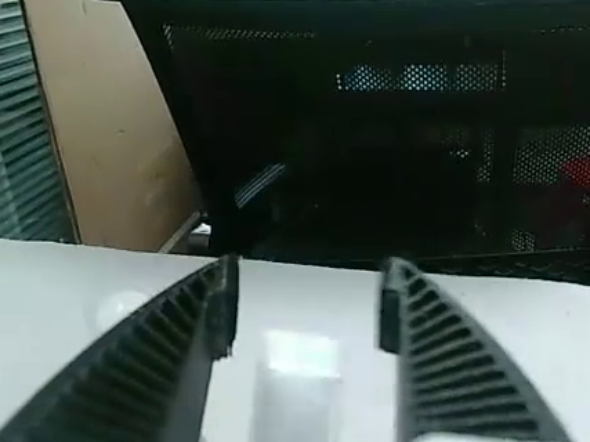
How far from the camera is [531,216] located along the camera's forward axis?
0.56 metres

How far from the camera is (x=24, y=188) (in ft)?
3.67

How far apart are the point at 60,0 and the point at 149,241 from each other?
0.55 metres

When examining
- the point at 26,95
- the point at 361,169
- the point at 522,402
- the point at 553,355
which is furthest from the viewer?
the point at 26,95

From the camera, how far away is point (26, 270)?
1.572 ft

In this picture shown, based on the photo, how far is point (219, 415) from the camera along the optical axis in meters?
0.33

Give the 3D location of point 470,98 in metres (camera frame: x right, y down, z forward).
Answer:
(0.137, -0.095, 0.481)

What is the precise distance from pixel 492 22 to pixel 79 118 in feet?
2.96

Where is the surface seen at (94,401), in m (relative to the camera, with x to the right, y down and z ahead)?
(-0.029, 0.026, 0.091)

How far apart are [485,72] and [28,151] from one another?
90.5 cm

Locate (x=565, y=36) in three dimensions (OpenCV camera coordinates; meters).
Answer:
(0.184, -0.125, 0.417)

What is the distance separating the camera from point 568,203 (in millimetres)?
545

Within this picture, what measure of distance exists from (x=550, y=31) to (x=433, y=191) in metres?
0.19

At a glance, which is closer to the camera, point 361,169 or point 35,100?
point 361,169

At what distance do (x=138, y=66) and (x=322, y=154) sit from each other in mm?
872

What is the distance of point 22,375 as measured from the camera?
1.225 feet

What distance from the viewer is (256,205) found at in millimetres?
650

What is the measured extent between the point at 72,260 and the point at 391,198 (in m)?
0.28

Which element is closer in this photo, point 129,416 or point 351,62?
point 129,416

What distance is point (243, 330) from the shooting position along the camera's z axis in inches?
15.41

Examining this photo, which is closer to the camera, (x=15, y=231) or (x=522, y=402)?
(x=522, y=402)

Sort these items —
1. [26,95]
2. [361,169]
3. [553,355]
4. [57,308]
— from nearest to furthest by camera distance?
[553,355] < [57,308] < [361,169] < [26,95]

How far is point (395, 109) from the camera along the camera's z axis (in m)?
0.51
